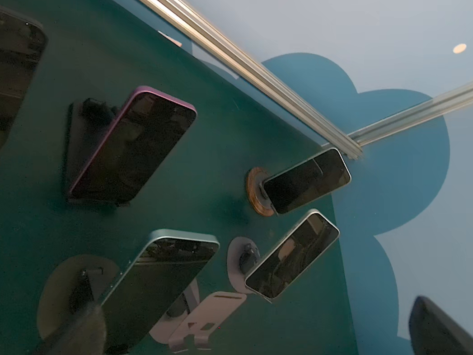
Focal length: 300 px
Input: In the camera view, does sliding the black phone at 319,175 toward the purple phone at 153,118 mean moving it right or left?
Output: left
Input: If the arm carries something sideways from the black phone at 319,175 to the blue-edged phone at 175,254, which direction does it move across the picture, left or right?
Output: left
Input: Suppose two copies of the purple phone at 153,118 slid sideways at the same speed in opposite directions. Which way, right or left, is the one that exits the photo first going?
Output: left
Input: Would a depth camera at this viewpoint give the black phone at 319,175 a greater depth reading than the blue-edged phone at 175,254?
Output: yes
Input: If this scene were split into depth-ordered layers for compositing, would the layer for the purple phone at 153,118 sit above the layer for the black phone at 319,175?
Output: yes
